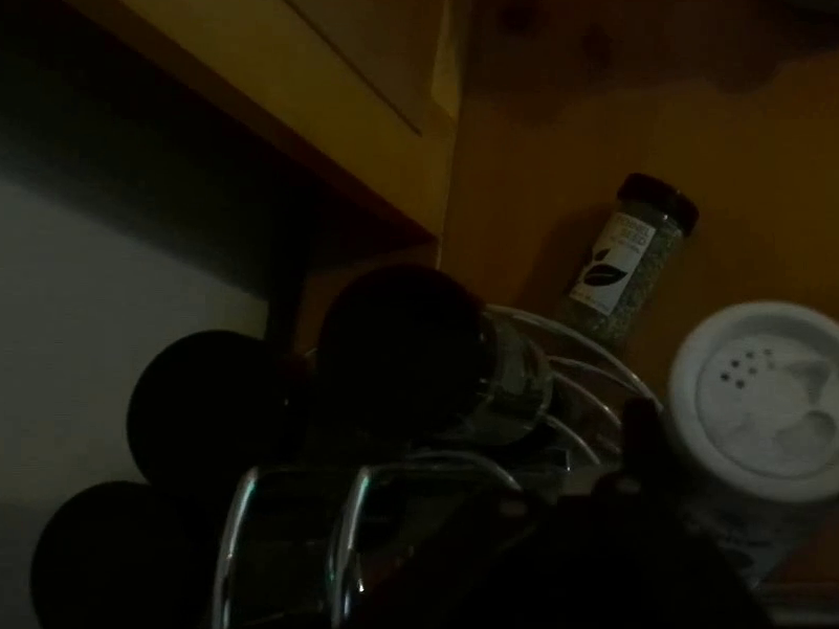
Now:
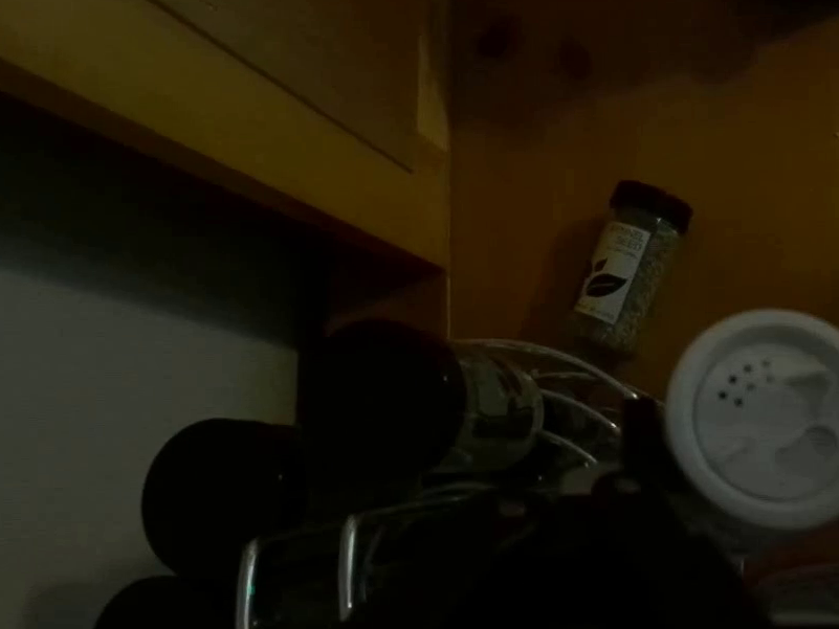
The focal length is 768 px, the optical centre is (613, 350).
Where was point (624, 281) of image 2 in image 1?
[624, 274]
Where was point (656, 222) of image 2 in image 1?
[662, 219]
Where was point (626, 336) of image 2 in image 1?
[618, 330]
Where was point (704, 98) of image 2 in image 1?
[723, 104]
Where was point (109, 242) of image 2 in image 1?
[96, 154]
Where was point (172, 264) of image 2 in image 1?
[157, 190]
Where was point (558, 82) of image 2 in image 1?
[579, 67]
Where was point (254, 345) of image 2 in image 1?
[227, 289]
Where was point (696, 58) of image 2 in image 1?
[719, 63]
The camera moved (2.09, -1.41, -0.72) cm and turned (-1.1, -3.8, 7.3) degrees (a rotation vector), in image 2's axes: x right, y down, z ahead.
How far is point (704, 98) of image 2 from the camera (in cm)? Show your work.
Match in image 1: (723, 104)
Lens distortion: small
Without the rotation = (723, 104) rotated by (1.1, 3.8, -7.3) degrees = (742, 69)
Shift in x = 742 - 704 = 38 px
Pixels from centre = 742 - 613 = 129 px
Depth = (focal length * move right - pixels from centre * move ahead) / shift = (768 * 2.09 - 129 * (-0.72)) / 38 = (1605.12 - (-92.88)) / 38 = 1698 / 38 = 44.7 cm
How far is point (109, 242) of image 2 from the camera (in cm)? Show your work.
Match in image 1: (96, 154)
Lens distortion: small
Without the rotation = (96, 154) rotated by (1.1, 3.8, -7.3) degrees = (144, 209)
Shift in x = 144 - 109 = 35 px
Pixels from centre = 144 - 613 = -469 px
Depth = (focal length * move right - pixels from centre * move ahead) / shift = (768 * 2.09 - (-469) * (-0.72)) / 35 = (1605.12 - 337.68) / 35 = 1267.44 / 35 = 36.2 cm
